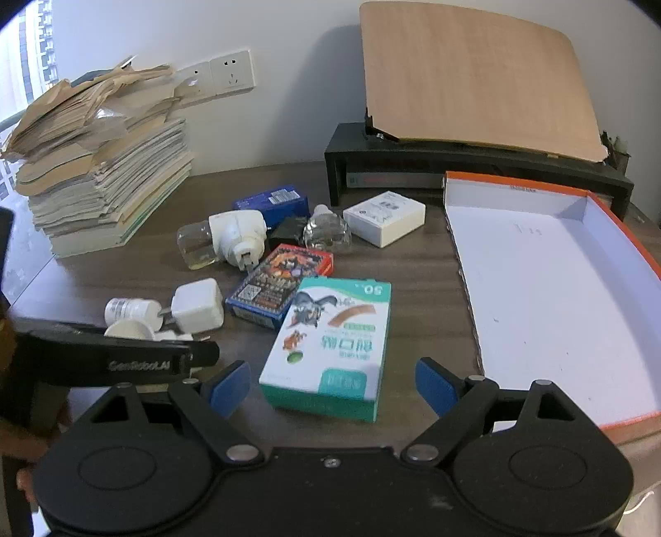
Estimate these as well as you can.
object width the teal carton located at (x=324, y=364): 6.8 centimeters
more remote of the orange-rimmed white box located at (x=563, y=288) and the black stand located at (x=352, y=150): The black stand
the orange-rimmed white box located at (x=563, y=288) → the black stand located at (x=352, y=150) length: 28.9 centimeters
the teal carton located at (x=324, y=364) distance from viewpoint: 17.4 centimeters
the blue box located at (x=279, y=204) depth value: 35.2 centimeters
